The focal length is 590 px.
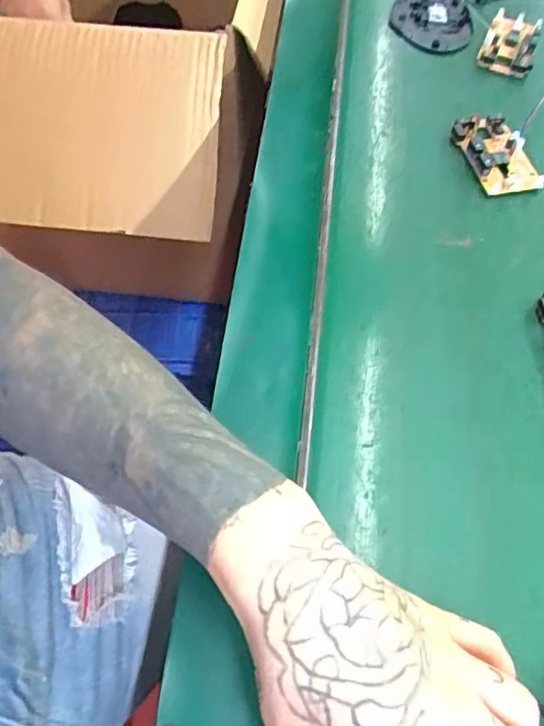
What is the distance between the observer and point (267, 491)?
245mm

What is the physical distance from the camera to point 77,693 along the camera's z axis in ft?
1.311

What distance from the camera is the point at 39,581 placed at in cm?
41.2

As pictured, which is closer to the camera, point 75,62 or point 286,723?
point 286,723

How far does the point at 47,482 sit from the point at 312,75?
0.377 m

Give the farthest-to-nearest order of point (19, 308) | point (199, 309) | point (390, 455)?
1. point (199, 309)
2. point (390, 455)
3. point (19, 308)

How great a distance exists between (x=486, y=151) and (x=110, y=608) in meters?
0.441

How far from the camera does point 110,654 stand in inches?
16.71

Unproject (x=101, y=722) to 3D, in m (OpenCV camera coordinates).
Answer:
(-0.118, 0.250, 0.409)

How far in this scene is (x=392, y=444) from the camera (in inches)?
12.95

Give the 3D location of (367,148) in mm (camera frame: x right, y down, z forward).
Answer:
(74, -167, 457)

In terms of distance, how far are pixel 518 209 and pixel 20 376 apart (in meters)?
0.354

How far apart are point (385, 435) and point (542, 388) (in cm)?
10.4

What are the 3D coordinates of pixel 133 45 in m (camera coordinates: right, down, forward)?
(-0.124, -0.283, 0.527)

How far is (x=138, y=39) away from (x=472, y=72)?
296mm

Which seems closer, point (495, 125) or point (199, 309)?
point (495, 125)

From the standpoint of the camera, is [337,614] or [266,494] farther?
[266,494]

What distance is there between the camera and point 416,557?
0.302 m

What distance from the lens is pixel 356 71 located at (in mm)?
503

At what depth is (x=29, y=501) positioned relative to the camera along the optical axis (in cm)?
44.8

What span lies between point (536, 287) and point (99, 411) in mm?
290

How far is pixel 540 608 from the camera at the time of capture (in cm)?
29.2

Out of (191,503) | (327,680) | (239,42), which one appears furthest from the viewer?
(239,42)
